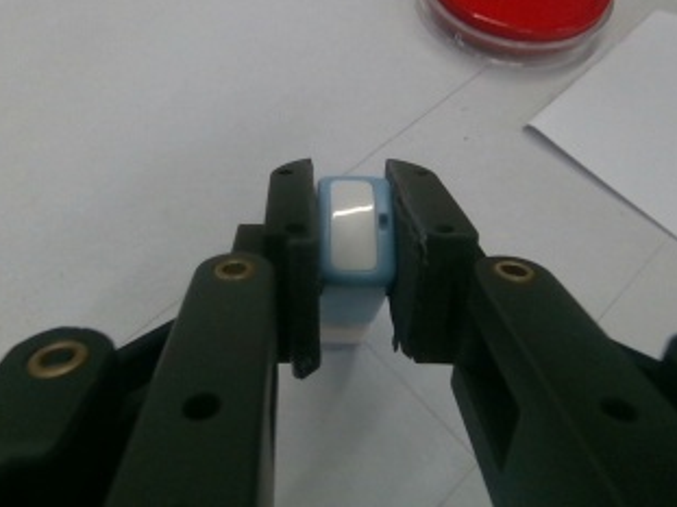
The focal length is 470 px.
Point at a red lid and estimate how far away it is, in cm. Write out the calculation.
Location: (521, 11)
Edge pixels: (449, 13), (604, 13)
Apparent span = 604 - 449 = 155 px
True span ≈ 6.2 cm
Distance from the camera = focal length × true span / apparent span = 470 × 6.2 / 155 = 18.8 cm
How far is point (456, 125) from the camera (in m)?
0.179
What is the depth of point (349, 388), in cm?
13.7
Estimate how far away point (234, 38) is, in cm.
19.9
